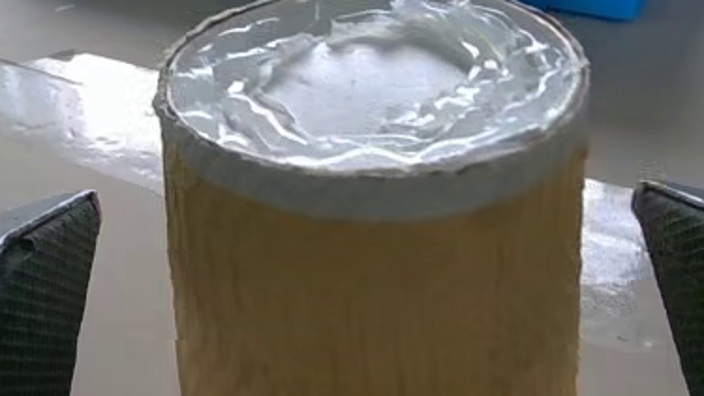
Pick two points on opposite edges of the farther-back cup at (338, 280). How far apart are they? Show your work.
Actual size ≈ 5.5 cm
Edge pixels: (171, 280), (579, 280)
Size in pixels = 579 - 171 = 408 px
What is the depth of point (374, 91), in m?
0.10
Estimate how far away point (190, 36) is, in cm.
11.0
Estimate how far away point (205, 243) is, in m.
0.09
